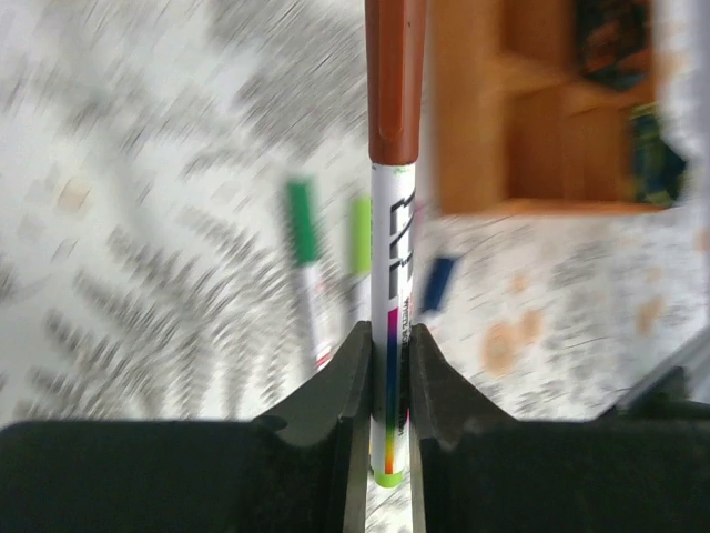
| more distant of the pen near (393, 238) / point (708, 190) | Point (708, 190). |
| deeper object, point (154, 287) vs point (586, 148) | Point (586, 148). |
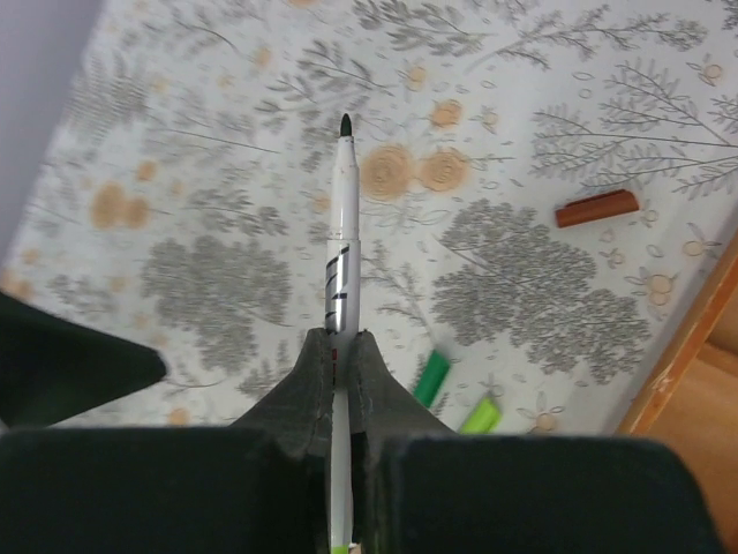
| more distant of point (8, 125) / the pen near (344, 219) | Point (8, 125). |
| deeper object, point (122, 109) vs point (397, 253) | Point (122, 109). |
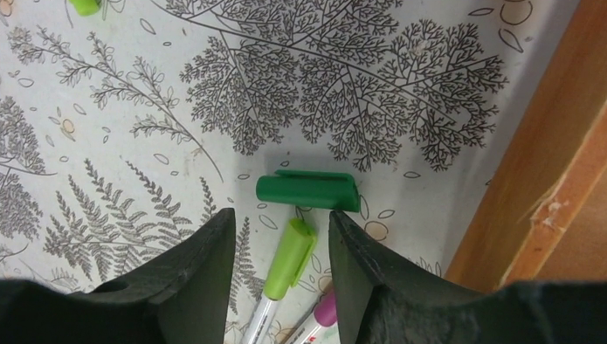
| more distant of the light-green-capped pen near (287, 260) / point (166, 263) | The light-green-capped pen near (287, 260). |
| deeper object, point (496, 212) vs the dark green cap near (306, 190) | The dark green cap near (306, 190). |
